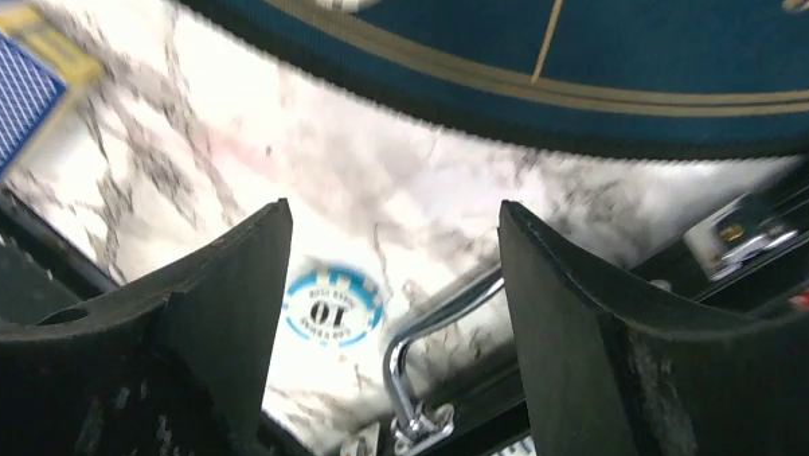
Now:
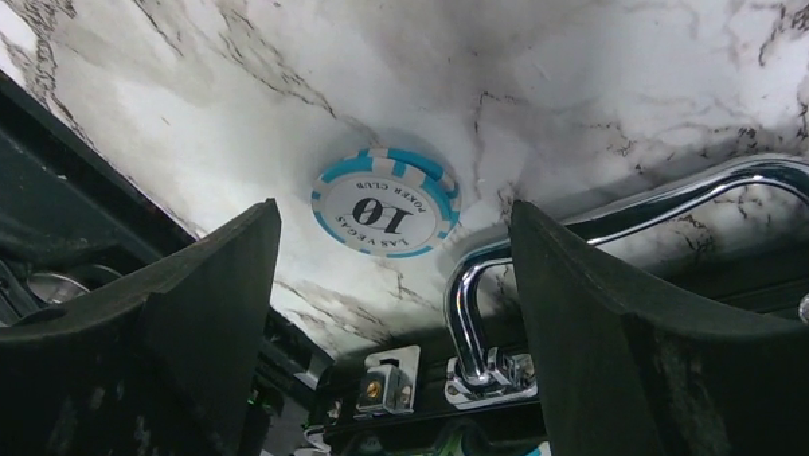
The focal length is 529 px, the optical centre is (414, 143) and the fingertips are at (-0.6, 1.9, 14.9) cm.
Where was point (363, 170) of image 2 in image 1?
[311, 282]
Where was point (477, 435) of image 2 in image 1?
out of view
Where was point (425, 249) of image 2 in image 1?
[363, 334]
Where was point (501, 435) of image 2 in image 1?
out of view
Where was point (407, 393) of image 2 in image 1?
out of view
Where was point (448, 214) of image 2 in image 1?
[371, 306]
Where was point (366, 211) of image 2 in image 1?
[318, 312]
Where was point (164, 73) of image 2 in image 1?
[185, 240]
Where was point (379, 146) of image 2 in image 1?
[322, 267]
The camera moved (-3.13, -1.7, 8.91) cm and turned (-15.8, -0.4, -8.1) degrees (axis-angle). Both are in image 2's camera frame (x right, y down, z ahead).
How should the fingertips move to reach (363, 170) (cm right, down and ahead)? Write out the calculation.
Same point in image 1: (311, 282)
Lens distortion: small
Without the rotation = (311, 282) rotated by (15.8, 0.4, 8.1) degrees = (310, 118)
Disparity in x = 310 - 363 = -53 px
Pixels from centre = 310 - 414 = -104 px
Depth = (focal length * move right - pixels from centre * move ahead) / disparity = (529 * (-3.13) - (-104) * 8.91) / (-53) = (-1655.77 - (-926.64)) / (-53) = -729.13 / (-53) = 13.8 cm
Right of the camera = (x - centre x) * depth / focal length = (363 - 414) * 13.8 / 529 = -1.3 cm
Down from the camera = (y - centre y) * depth / focal length = (170 - 143) * 13.8 / 529 = 0.7 cm
Offset = (right, down, depth) - fingertips = (-1.3, 0.7, 13.8) - (-0.6, 1.9, 14.9) = (-0.7, -1.2, -1.1) cm
Between the fingers? maybe
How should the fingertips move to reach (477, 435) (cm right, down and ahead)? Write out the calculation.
Same point in image 1: out of view, so can't triangulate
Estimated depth ≈ 17.1 cm
Right of the camera = (x - centre x) * depth / focal length = (477 - 414) * 17.1 / 529 = 2.0 cm
Down from the camera = (y - centre y) * depth / focal length = (435 - 143) * 17.1 / 529 = 9.4 cm
Offset = (right, down, depth) - fingertips = (2.0, 9.4, 17.1) - (-0.6, 1.9, 14.9) = (2.6, 7.5, 2.2) cm
Between the fingers? no
